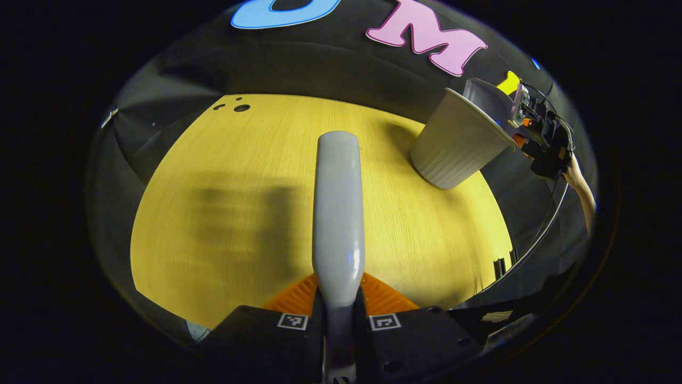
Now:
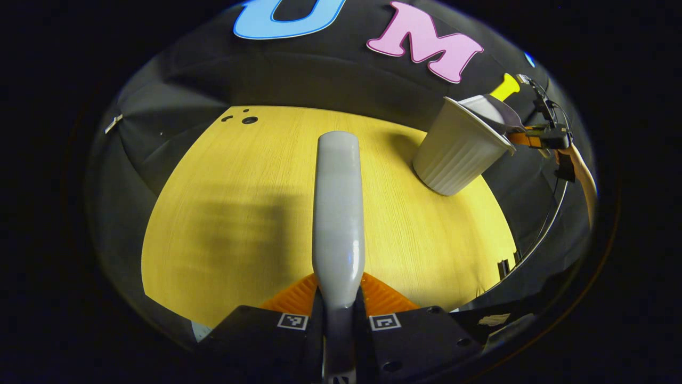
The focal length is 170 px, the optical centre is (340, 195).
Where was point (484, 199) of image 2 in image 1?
[481, 194]
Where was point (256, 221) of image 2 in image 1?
[249, 215]
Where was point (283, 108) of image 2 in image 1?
[277, 96]
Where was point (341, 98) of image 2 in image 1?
[338, 86]
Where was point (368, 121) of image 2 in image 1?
[365, 111]
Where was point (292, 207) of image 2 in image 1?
[284, 201]
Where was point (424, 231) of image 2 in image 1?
[420, 226]
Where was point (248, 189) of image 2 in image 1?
[237, 181]
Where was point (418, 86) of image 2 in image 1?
[418, 76]
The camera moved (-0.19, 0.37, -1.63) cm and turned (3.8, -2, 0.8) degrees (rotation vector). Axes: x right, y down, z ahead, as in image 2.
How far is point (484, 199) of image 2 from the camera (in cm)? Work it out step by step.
Same point in image 1: (481, 194)
Lens distortion: too large to triangulate
Depth: about 48.0 cm
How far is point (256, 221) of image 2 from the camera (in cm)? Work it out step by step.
Same point in image 1: (249, 215)
Lens distortion: too large to triangulate
Depth: about 26.8 cm
